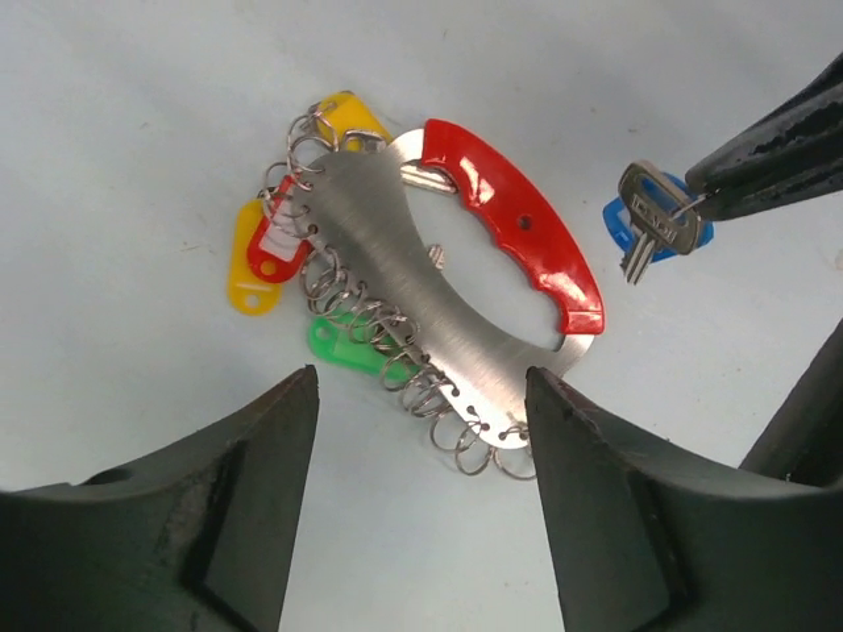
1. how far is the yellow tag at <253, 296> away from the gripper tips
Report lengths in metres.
About 0.103 m straight-line.
